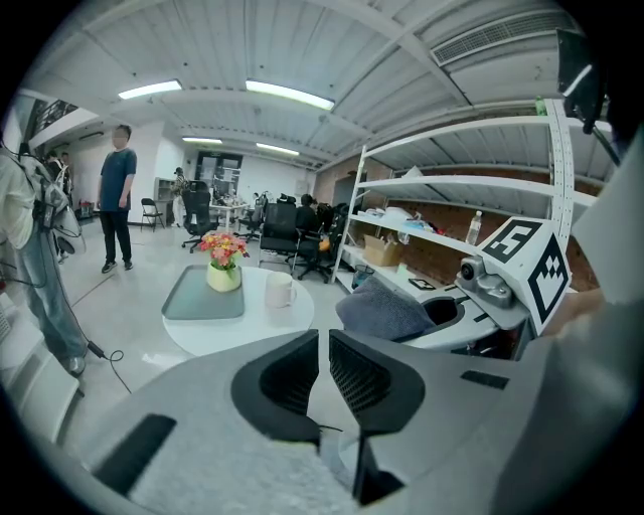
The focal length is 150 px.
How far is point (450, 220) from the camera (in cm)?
126.9
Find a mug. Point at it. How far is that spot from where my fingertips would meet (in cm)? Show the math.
Where the fingertips would meet: pixel (332, 326), depth ~ 11.0 cm
Mug: pixel (280, 290), depth ~ 43.3 cm
Forward = object depth - fingertip depth = 43.3 - 11.0 = 32.3 cm
Right of the fingertips ~ -13.1 cm
Down from the fingertips ~ 4.4 cm
Total distance = sqrt(forward**2 + right**2 + down**2) = sqrt(32.3**2 + (-13.1)**2 + 4.4**2) = 35.1 cm
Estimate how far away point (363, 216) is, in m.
1.681
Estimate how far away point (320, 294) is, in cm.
185.1
